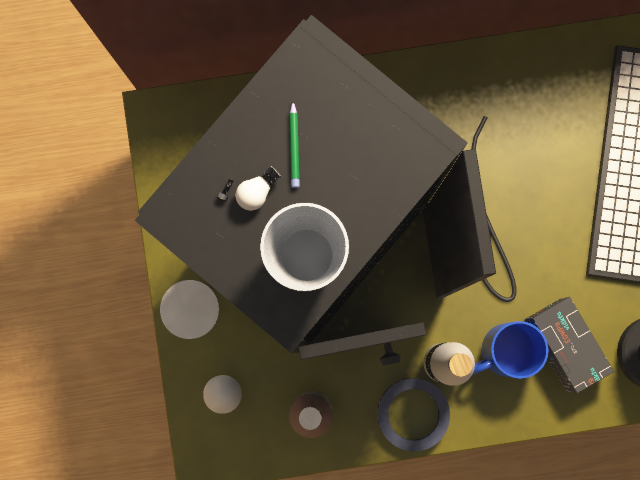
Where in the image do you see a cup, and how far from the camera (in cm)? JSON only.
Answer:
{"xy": [304, 246], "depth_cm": 117.7}

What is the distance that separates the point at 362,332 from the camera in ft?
5.565

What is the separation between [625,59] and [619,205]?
0.226 m

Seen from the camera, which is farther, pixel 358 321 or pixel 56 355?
pixel 56 355

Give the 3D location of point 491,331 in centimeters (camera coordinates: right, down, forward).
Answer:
(25.4, 13.6, 166.0)

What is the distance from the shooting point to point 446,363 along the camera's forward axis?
1498 mm

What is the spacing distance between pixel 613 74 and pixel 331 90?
0.687 metres

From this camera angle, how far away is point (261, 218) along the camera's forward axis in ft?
3.885

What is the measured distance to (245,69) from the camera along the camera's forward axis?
1.960m

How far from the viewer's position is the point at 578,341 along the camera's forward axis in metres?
1.617

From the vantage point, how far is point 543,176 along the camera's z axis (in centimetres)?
171.7

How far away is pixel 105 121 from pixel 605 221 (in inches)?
46.17

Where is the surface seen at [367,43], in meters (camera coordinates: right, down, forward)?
(0.081, -0.336, 1.913)

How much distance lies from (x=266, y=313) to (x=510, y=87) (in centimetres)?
72.8

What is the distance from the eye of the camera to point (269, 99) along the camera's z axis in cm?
119.6

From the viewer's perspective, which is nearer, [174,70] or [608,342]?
[608,342]

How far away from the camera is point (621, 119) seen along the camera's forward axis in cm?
170.7

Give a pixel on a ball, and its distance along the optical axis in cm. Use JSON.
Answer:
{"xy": [222, 394], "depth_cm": 163.3}

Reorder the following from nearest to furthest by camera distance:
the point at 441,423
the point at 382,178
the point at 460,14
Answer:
the point at 382,178
the point at 441,423
the point at 460,14
